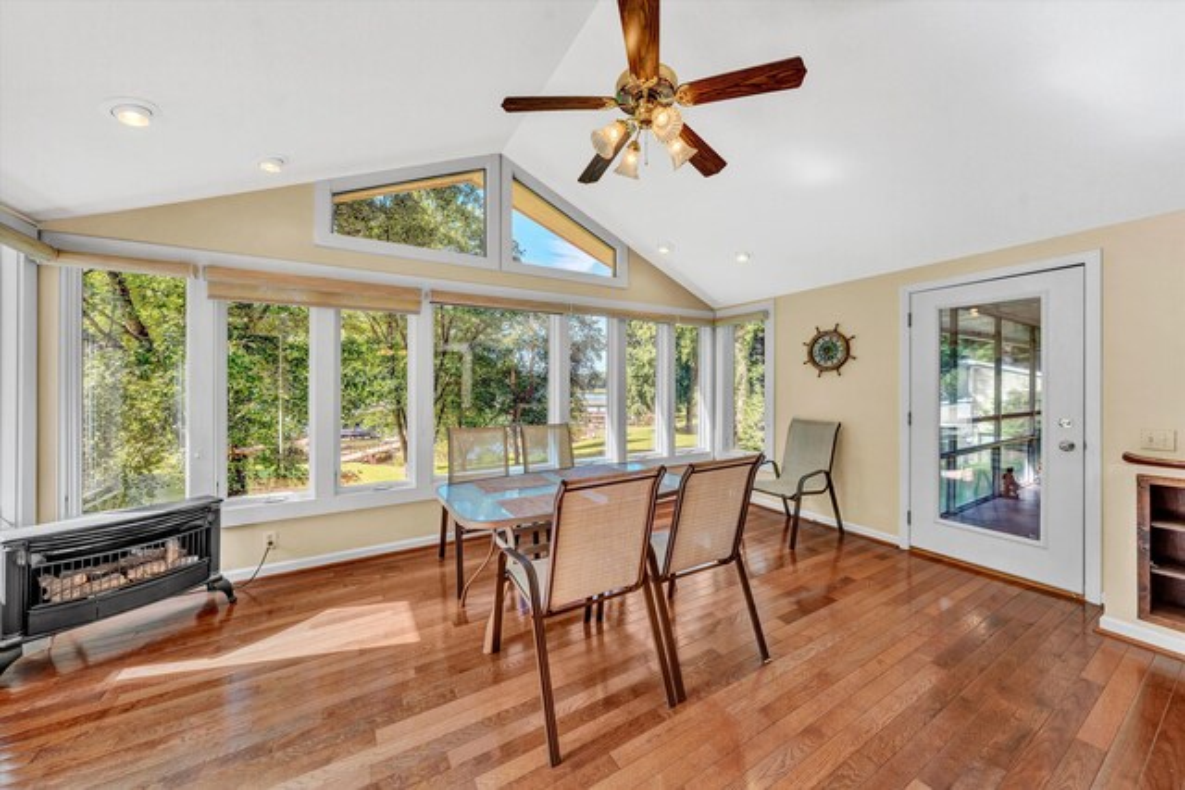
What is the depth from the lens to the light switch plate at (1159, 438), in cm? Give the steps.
Edge pixels: (1140, 439), (1178, 440)
Real size across the line of sight: about 19.4 cm
Size in pixels = sqrt((1178 - 1140)^2 + (440 - 439)^2) = 38 px
Focal length: about 470 px
Distance from the camera = focal length * real size / size in pixels = 470 * 19.4 / 38 = 239.9 cm
